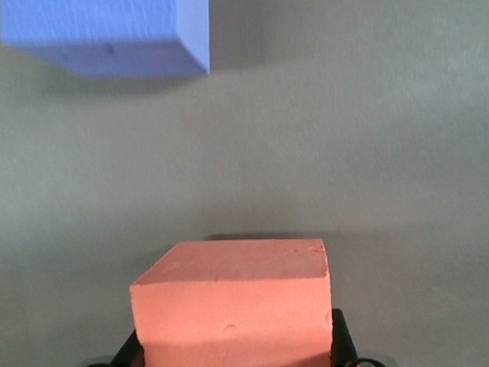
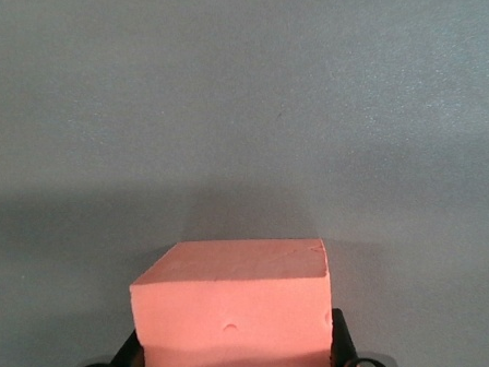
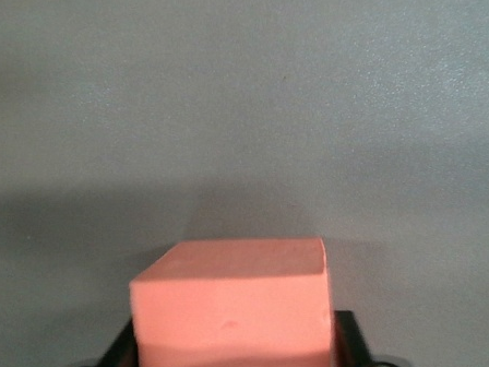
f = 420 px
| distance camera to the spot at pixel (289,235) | 7.3 in. |
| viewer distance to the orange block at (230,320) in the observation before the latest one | 4.9 in. |
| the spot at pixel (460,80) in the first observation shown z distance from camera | 7.3 in. |
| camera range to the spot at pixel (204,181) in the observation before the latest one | 7.2 in. |
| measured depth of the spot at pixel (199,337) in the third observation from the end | 5.0 in. |
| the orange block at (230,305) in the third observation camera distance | 4.9 in. |
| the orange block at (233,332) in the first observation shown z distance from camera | 4.9 in. |
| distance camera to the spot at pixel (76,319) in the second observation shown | 7.5 in. |
